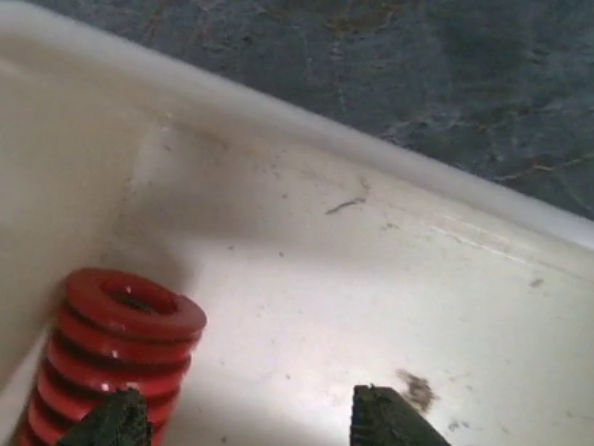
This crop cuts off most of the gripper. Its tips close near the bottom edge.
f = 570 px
Input: Does the hand's line of travel pass the large spring at (111,362) at a distance of 4.2 centimetres or less? Write 1 for yes and 0 for no.
Output: 1
Input: Tool tip moves 1 centimetre along its heading. Still short of the large spring at (111,362) afterwards? Write 1 for yes and 0 for no.
Output: 1
